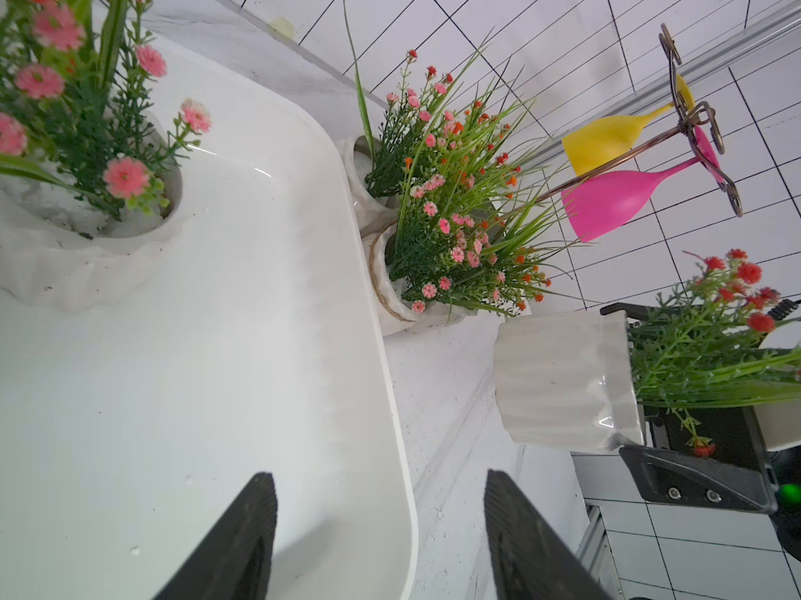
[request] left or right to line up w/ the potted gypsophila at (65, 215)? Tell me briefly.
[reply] Easy: left.
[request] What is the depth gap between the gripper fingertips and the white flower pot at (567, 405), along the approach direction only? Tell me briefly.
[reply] 10.7 centimeters forward.
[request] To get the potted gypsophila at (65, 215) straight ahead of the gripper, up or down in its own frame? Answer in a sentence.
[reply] It's up.
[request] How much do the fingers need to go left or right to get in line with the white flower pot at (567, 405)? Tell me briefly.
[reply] Estimate: 12.5 centimeters to the right.
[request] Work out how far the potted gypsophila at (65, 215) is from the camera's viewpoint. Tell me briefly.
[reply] Maybe 15.0 centimeters.
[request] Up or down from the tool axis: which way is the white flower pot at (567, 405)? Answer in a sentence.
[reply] It's down in the gripper's frame.
